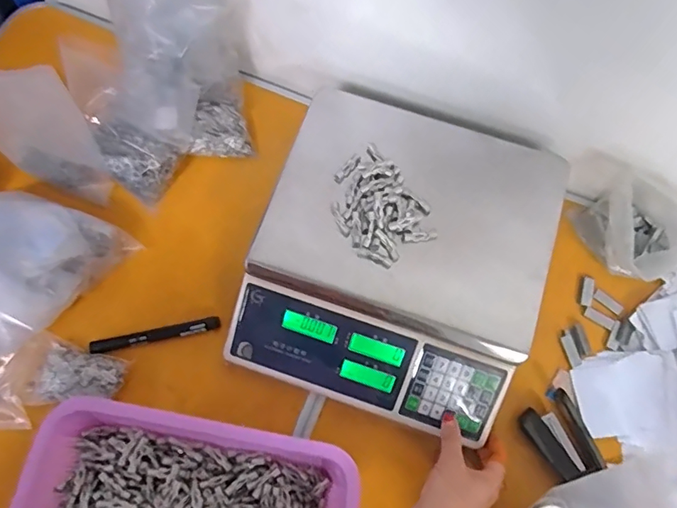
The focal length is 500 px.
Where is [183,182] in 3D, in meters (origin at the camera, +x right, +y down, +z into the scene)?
(-0.196, -0.090, 0.628)

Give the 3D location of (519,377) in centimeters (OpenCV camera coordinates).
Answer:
(20.2, 13.8, 55.7)

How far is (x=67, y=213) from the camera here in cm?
54.8

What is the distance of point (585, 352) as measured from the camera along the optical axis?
571 millimetres

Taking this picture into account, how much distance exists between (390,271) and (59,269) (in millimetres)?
346

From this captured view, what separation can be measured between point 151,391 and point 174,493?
4.66 inches

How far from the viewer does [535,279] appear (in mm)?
489

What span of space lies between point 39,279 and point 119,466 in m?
0.208

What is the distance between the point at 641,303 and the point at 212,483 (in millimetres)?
512

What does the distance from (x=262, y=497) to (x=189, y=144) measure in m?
0.400

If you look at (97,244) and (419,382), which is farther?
(97,244)

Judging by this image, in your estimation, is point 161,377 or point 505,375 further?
point 161,377

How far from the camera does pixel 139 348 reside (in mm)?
554

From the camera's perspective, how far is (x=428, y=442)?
0.552 m

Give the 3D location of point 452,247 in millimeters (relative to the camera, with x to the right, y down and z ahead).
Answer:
(114, -7, 497)

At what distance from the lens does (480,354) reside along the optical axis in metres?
0.488

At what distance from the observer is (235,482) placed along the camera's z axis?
1.606ft

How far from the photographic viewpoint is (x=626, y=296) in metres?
0.588

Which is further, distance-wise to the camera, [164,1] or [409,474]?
[409,474]

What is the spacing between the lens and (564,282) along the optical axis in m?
0.595

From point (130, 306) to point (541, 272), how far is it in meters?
0.453
